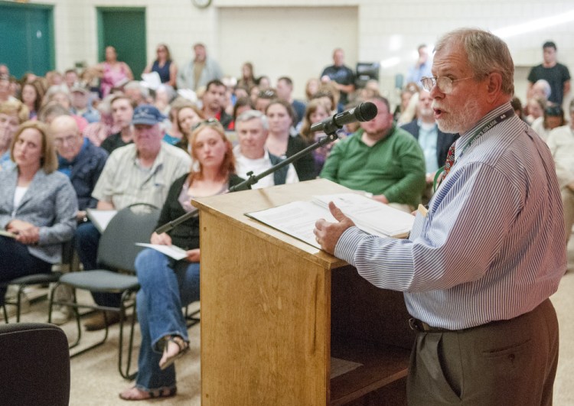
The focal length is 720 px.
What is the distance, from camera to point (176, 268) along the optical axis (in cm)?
316

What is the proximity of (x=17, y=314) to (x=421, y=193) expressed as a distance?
2.36 metres

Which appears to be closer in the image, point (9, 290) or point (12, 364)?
point (12, 364)

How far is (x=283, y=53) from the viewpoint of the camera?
11508 millimetres

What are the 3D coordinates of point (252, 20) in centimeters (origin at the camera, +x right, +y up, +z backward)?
(-55, 293, -1152)

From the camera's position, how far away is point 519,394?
1549mm

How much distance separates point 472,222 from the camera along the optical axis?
4.75 feet

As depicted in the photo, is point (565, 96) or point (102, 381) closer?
point (102, 381)

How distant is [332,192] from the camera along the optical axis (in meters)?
2.26

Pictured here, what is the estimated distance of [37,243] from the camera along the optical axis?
12.1ft

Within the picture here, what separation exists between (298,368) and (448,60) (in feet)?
2.73

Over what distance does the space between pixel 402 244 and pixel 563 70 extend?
8.98 meters

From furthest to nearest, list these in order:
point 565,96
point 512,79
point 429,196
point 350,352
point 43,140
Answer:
point 565,96, point 429,196, point 43,140, point 350,352, point 512,79

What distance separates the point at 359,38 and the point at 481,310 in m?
9.83

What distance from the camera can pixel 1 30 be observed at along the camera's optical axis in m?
11.4

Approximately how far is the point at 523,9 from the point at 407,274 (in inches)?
373

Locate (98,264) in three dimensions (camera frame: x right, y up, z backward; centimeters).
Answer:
(-98, -32, -372)

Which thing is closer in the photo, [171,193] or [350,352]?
[350,352]

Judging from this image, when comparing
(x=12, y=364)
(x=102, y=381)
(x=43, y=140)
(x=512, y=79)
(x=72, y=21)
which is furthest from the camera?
(x=72, y=21)

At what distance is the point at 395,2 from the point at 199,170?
7893 millimetres

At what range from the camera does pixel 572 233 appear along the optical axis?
570 cm

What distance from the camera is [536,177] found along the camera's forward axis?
4.93 feet

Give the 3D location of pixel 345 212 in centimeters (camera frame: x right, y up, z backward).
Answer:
(16, -3, -192)
